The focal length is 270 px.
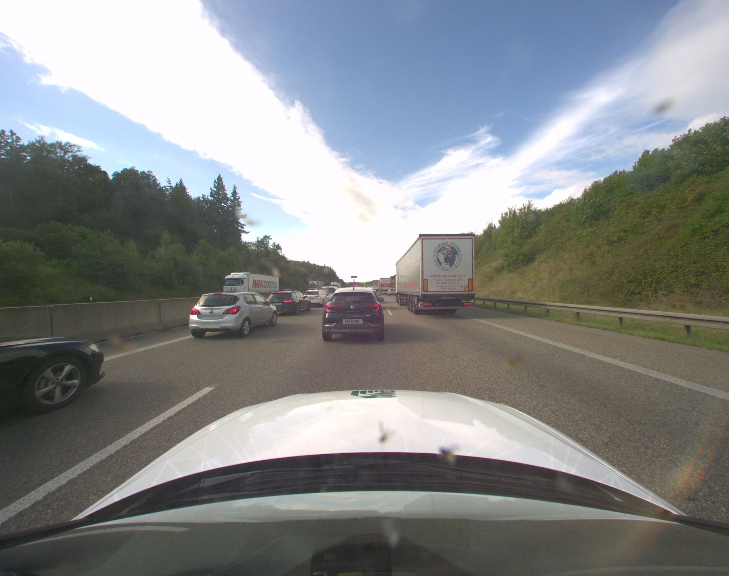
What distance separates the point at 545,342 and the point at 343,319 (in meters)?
5.38

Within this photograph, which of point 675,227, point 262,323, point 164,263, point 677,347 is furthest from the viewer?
point 164,263

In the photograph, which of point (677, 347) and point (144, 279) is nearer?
point (677, 347)

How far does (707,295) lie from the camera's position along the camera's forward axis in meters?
10.1

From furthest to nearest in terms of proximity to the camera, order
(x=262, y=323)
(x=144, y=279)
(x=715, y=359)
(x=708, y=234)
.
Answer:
(x=144, y=279) > (x=708, y=234) > (x=262, y=323) > (x=715, y=359)

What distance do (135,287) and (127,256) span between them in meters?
5.92

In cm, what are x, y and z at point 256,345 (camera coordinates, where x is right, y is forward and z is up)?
(-305, 733, -157)

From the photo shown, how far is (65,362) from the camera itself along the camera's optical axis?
3.68 m

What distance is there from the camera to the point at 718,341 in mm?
7046

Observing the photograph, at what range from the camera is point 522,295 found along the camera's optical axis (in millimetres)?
22373

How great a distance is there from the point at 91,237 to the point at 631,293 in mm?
49150

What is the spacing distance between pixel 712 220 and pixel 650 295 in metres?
4.12

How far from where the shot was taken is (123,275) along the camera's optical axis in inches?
1292

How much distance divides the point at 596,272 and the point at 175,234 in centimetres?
8453

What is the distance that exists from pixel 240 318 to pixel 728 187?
66.9 feet

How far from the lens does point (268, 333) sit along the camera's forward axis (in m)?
9.36

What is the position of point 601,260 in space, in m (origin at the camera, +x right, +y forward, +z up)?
(16.33, 19.21, 1.82)

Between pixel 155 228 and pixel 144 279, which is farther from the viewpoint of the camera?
pixel 155 228

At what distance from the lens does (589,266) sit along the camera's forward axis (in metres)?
19.8

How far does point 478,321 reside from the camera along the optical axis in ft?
39.9

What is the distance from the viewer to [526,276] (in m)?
27.0

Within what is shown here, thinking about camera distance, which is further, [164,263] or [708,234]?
[164,263]

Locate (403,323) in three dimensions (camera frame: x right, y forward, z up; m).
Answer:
(1.45, 11.62, -1.55)
